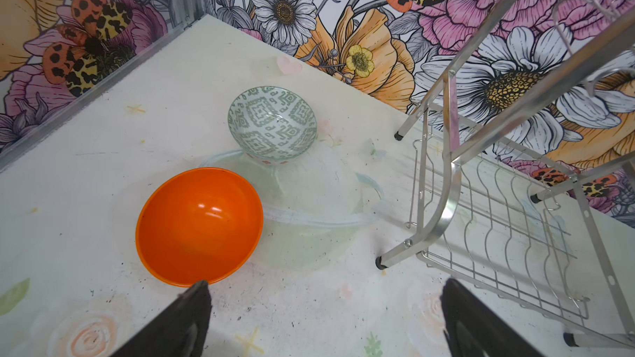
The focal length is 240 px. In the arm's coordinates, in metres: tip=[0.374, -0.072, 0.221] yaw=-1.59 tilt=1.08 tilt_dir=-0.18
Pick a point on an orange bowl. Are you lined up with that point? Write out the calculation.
Orange bowl: pixel (199, 227)
Going straight down, the gripper lands at: (269, 319)
Gap right in the picture ≈ -0.090 m
Gap up in the picture ≈ 0.081 m
Picture right, in the arm's axes = (cos(yaw), sin(yaw)) = (cos(-1.59), sin(-1.59)) = (-0.019, -1.000)
Picture up, in the arm's axes = (-sin(yaw), cos(yaw)) = (1.000, -0.019)
Move = gap right × picture right + gap up × picture up = -0.090 × (-0.019, -1.000) + 0.081 × (1.000, -0.019) = (0.083, 0.088) m
New position = tip + move = (0.374, -0.072) + (0.083, 0.088) = (0.457, 0.016) m
Length of the move = √(0.083² + 0.088²) = 0.121 m
Lined up (within 0.02 m)? 0.121 ≥ 0.02, so no
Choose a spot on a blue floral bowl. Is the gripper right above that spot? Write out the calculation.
Blue floral bowl: pixel (271, 118)
Going straight down, the gripper lands at: (269, 319)
Gap right in the picture ≈ -0.031 m
Gap up in the picture ≈ 0.248 m
Picture right, in the arm's axes = (cos(yaw), sin(yaw)) = (cos(-1.59), sin(-1.59)) = (-0.019, -1.000)
Picture up, in the arm's axes = (-sin(yaw), cos(yaw)) = (1.000, -0.019)
Move = gap right × picture right + gap up × picture up = -0.031 × (-0.019, -1.000) + 0.248 × (1.000, -0.019) = (0.249, 0.026) m
New position = tip + move = (0.374, -0.072) + (0.249, 0.026) = (0.623, -0.046) m
Length of the move = √(0.249² + 0.026²) = 0.250 m
Lined up (within 0.02 m)? 0.250 ≥ 0.02, so no
